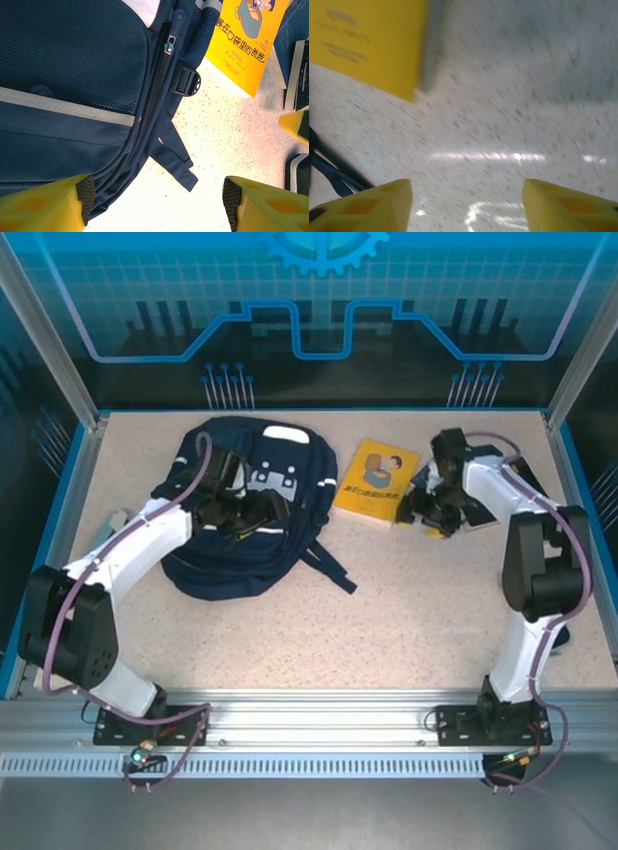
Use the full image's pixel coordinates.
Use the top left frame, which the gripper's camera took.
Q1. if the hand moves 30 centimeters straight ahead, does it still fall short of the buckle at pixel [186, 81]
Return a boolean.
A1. false

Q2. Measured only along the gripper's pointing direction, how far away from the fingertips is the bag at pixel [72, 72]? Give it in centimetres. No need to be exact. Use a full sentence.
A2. Projected onto the approach axis, the distance from the fingertips to the bag at pixel [72, 72] comes to 7 centimeters.

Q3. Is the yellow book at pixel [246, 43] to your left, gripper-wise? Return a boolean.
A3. false

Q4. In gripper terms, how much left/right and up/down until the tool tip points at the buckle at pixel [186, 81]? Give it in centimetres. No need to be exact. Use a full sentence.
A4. Depth aside, aligning with the buckle at pixel [186, 81] needs a move of 3 centimeters right and 1 centimeter up.

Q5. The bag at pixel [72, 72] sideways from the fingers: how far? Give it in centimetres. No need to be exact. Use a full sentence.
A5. Lining my fingers up with the bag at pixel [72, 72] takes a sideways move of 6 centimeters left.

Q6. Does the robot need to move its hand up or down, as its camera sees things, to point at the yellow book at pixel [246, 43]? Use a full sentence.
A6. To face the yellow book at pixel [246, 43] head-on, the arm should shift in its camera frame up.

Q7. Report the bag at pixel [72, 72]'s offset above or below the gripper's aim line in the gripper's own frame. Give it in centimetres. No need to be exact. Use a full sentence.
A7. Measured in the wrist cam image, the bag at pixel [72, 72]'s vertical distance from the end effector's aim line is 4 centimeters up.

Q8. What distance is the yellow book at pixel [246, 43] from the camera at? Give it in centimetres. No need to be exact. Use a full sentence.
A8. In this image, the depth of the yellow book at pixel [246, 43] is roughly 30 centimeters.

